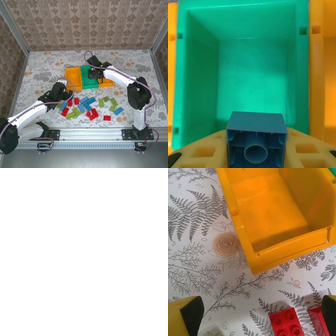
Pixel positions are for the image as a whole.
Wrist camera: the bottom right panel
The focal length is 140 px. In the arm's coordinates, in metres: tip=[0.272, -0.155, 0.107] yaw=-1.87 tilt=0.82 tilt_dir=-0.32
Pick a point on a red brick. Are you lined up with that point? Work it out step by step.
Red brick: at (288, 322)
Where the gripper would land, going straight down: (260, 303)
Offset right in the picture ≈ 0.032 m
Offset up in the picture ≈ -0.022 m
Picture right, in the arm's axes = (cos(yaw), sin(yaw)) = (cos(-1.87), sin(-1.87)) = (-0.295, -0.956)
Picture up, in the arm's axes = (-sin(yaw), cos(yaw)) = (0.956, -0.295)
Move = offset right * picture right + offset up * picture up = 0.032 * (-0.295, -0.956) + (-0.022) * (0.956, -0.295) = (-0.030, -0.024) m
Target = tip + move = (0.272, -0.155) + (-0.030, -0.024) = (0.242, -0.179) m
Length of the move = sqrt((-0.030)^2 + (-0.024)^2) = 0.038 m
Lined up (within 0.02 m)? 0.038 >= 0.02, so no
